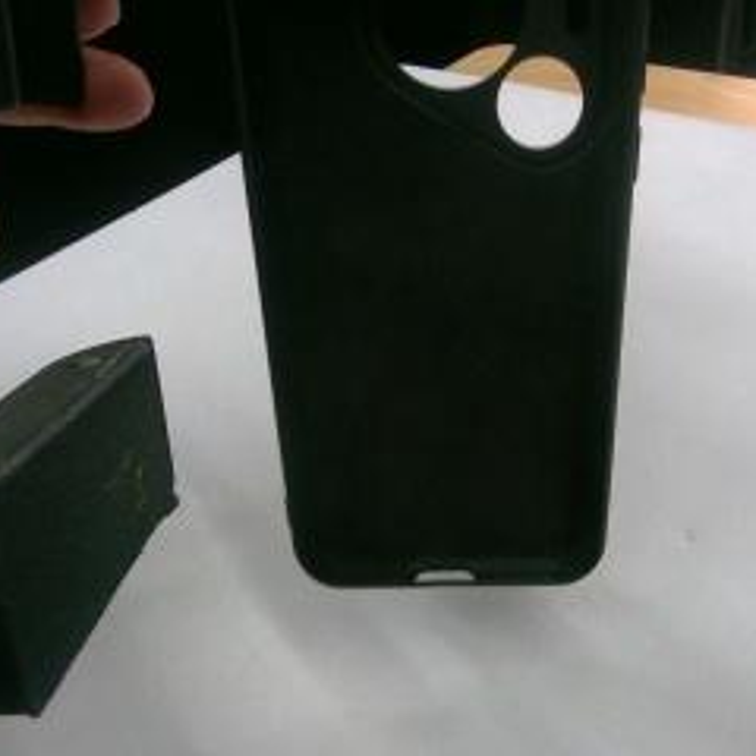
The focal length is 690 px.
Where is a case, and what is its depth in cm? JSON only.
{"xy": [442, 316], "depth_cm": 15.1}
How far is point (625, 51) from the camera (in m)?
0.134
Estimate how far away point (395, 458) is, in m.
0.161
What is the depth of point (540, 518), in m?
0.161
